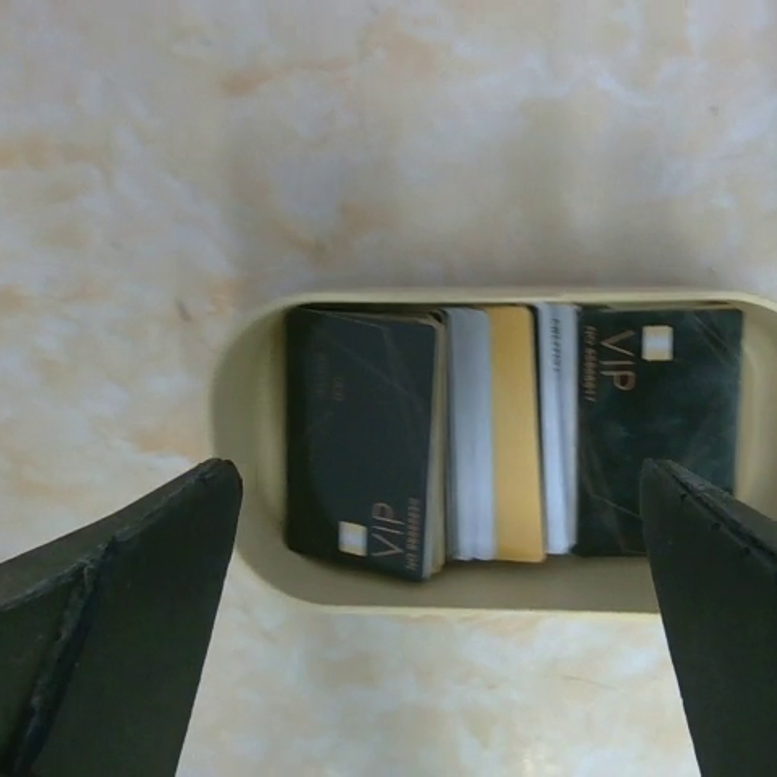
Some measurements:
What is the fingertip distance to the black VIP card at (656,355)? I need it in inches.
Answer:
4.1 inches
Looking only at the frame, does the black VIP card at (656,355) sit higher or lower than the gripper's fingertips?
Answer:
higher
